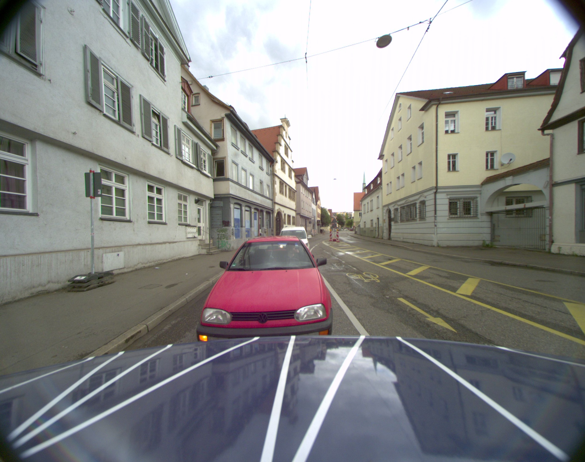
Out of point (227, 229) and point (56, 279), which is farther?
point (227, 229)

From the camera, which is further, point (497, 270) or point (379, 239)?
point (379, 239)

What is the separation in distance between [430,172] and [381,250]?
7055 millimetres

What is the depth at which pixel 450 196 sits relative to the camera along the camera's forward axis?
15.4m

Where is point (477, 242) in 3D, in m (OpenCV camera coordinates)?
(13.51, 0.71, 15.13)

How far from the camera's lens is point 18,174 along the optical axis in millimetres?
4481

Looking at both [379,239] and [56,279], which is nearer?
[56,279]

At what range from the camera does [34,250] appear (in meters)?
4.57

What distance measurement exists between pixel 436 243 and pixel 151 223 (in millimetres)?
18049

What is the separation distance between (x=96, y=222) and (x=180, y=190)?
175 inches

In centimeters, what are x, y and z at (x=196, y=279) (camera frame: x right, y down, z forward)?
(-318, 151, 670)

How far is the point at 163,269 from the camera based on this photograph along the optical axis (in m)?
8.31

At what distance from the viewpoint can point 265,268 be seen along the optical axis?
14.0 ft

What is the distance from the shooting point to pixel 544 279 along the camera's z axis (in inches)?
259

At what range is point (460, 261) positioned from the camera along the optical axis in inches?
414

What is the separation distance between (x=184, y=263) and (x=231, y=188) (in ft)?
21.5

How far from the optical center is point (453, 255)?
1217cm

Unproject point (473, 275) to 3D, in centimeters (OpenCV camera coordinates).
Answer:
(624, 145, 712)

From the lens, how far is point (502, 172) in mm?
14707

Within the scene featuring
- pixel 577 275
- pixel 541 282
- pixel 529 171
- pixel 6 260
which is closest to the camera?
pixel 6 260

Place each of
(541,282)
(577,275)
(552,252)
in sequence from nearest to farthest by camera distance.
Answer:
(541,282), (577,275), (552,252)

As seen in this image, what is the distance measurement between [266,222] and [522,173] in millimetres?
19639

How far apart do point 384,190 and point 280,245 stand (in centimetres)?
2596
